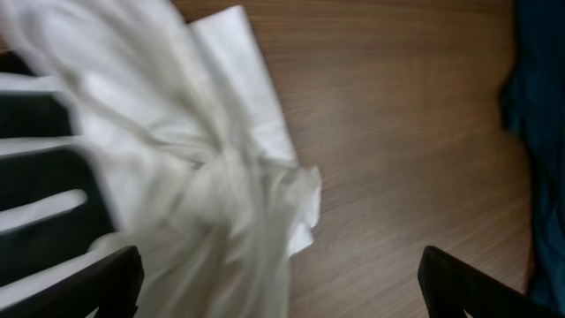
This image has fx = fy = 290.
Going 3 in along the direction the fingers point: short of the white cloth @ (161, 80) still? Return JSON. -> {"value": true}
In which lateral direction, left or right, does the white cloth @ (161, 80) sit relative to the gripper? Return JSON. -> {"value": "left"}
